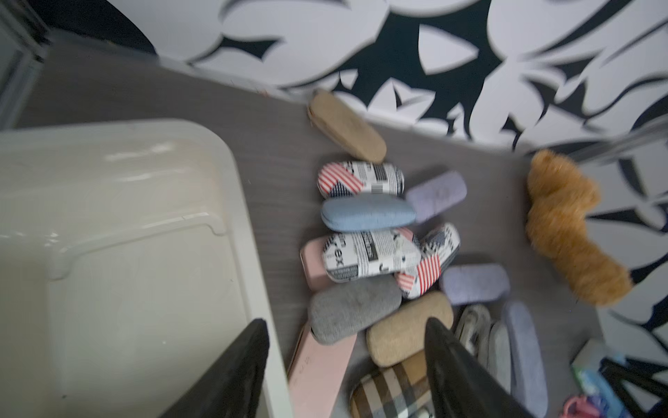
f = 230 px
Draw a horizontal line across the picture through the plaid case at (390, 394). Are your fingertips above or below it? In the picture, the fingertips are above the plaid case at (390, 394).
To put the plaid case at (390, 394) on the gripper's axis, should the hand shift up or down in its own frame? You'd move down.
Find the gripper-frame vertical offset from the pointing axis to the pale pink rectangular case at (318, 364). You'd move 21.9 cm down.
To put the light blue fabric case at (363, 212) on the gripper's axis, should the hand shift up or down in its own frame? Move the gripper down.
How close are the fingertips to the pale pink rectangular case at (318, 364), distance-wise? 24.9 cm from the fingertips.
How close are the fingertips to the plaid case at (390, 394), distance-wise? 30.1 cm from the fingertips.
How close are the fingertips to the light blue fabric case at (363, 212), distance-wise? 24.3 cm from the fingertips.
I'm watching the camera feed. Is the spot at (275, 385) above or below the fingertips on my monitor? In the picture, the spot at (275, 385) is below the fingertips.
